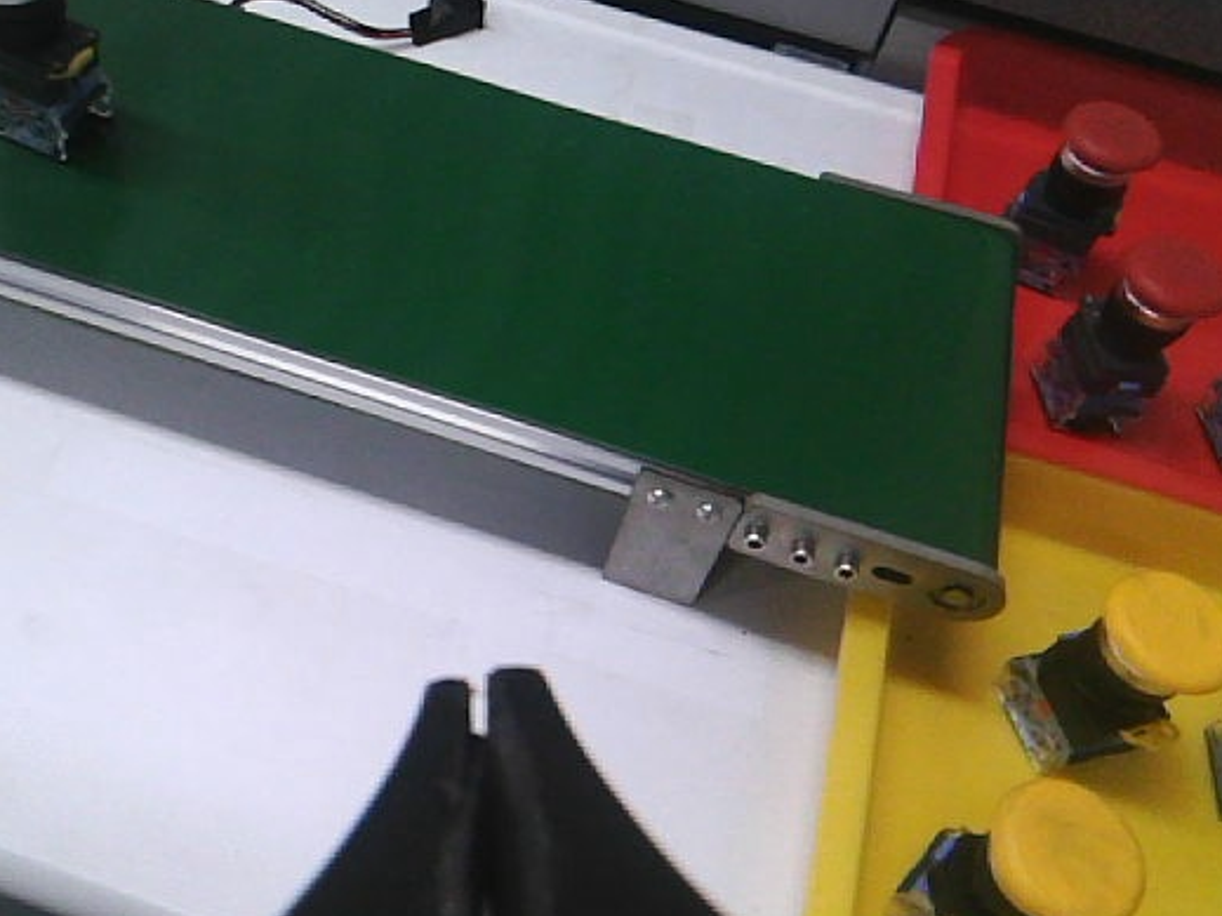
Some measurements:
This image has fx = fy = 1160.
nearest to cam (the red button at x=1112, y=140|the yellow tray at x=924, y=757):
The yellow tray
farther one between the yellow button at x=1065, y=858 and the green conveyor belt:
The green conveyor belt
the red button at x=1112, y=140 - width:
35mm
